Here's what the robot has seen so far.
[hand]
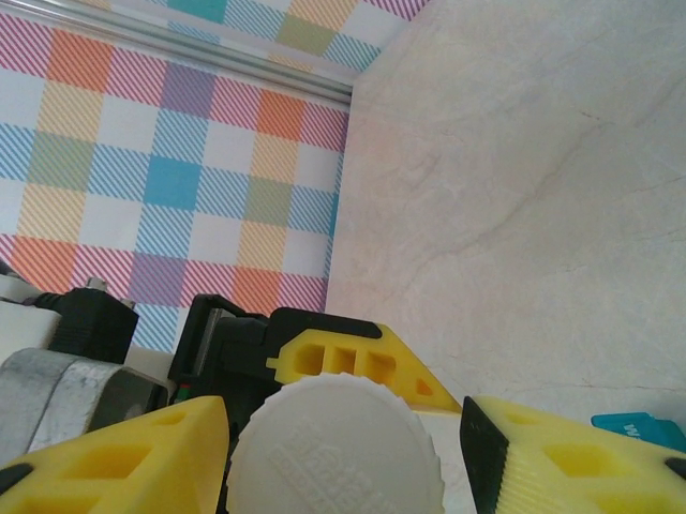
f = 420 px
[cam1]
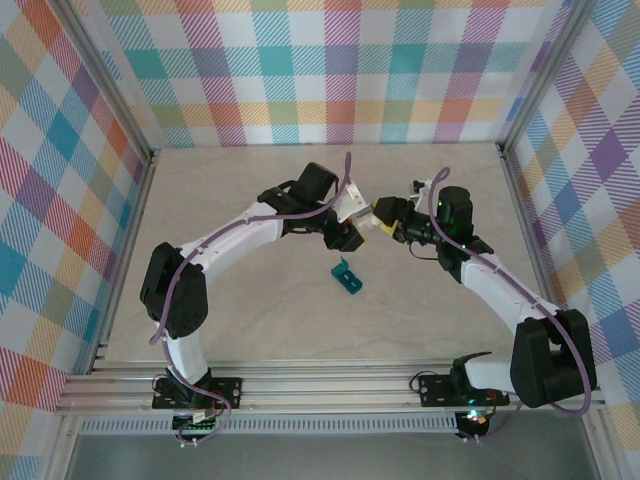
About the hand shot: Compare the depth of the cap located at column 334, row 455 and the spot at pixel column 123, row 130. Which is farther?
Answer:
The spot at pixel column 123, row 130 lies farther out.
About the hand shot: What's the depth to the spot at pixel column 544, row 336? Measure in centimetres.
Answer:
Looks like 31.4 cm.
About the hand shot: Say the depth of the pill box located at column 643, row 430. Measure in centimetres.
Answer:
Close to 21.1 cm.
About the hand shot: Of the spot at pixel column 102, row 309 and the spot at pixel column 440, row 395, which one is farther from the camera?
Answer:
The spot at pixel column 440, row 395, it's more distant.
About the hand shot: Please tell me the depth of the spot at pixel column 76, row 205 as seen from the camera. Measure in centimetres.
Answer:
About 69.3 cm.
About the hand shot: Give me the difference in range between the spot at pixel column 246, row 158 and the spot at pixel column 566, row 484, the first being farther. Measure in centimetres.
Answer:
Something like 74.0 cm.
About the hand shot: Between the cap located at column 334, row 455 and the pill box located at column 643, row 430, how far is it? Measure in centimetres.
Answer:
About 20.8 cm apart.
